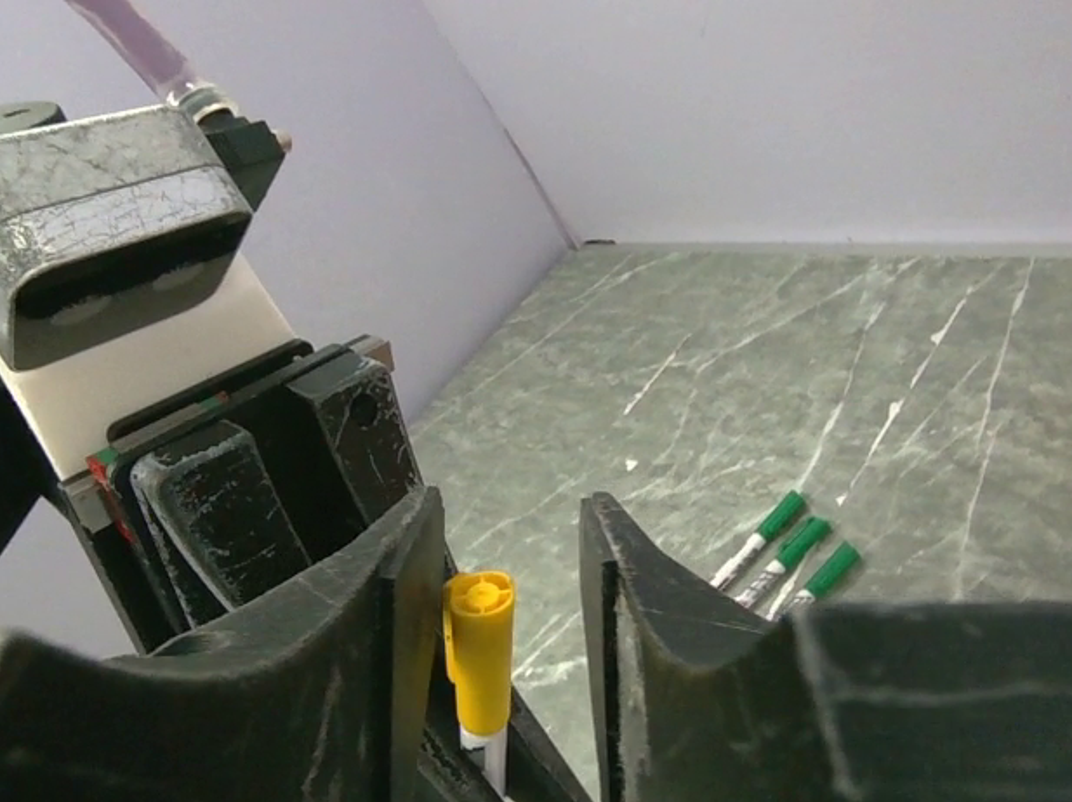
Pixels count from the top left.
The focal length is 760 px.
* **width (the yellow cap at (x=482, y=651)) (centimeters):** 1.2
